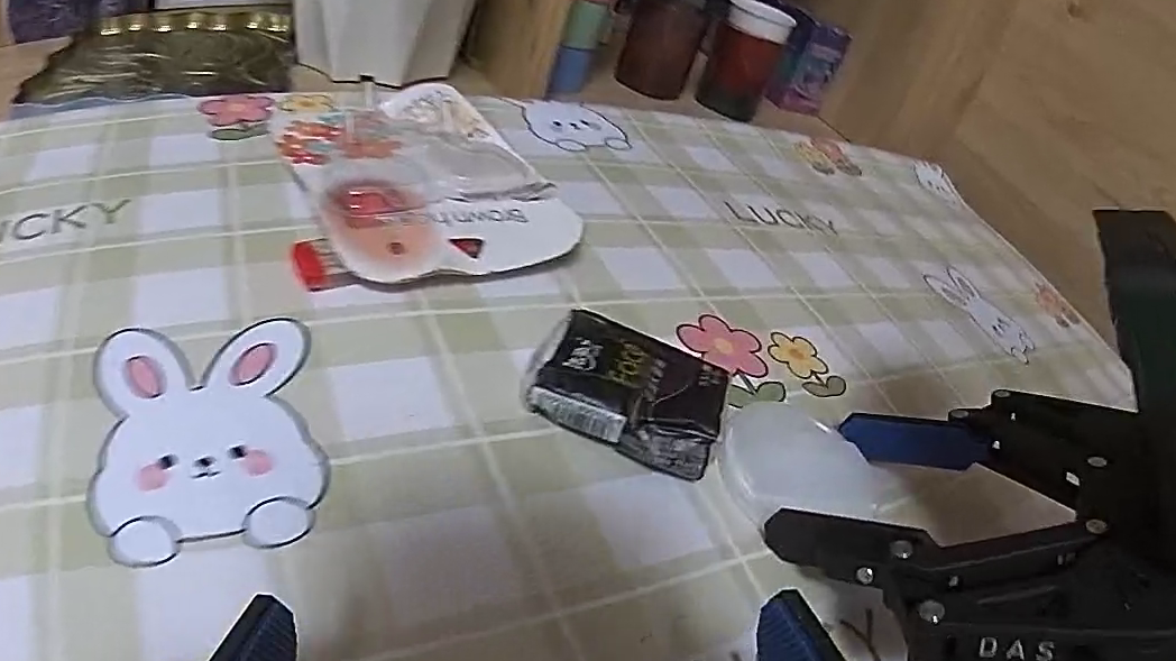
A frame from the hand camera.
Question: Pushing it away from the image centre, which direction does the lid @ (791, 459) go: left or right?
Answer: Right.

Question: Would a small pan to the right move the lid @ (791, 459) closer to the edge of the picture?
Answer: No.

